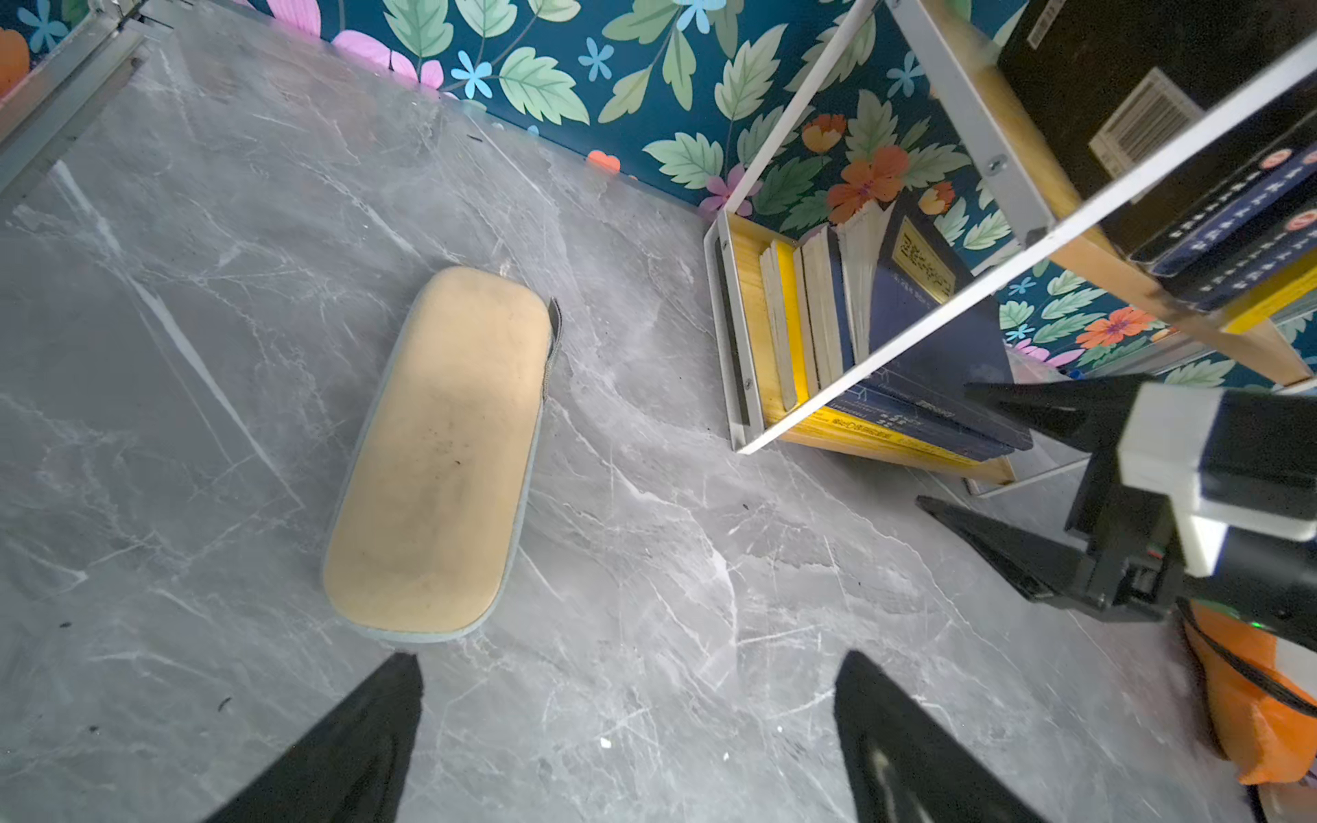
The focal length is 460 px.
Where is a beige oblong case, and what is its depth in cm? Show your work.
Position in the image: (432, 501)
Endpoints: (396, 639), (496, 275)
Span in pixels = sqrt((496 - 396)^2 + (639 - 275)^2) = 377 px
Actual span ≈ 17.1 cm
Depth = focal length * actual span / span in pixels = 460 * 17.1 / 377 = 20.9 cm
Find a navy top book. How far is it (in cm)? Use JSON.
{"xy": [921, 272], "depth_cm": 34.2}
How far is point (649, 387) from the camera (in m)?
0.330
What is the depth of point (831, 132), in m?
0.425
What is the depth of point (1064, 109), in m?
0.216
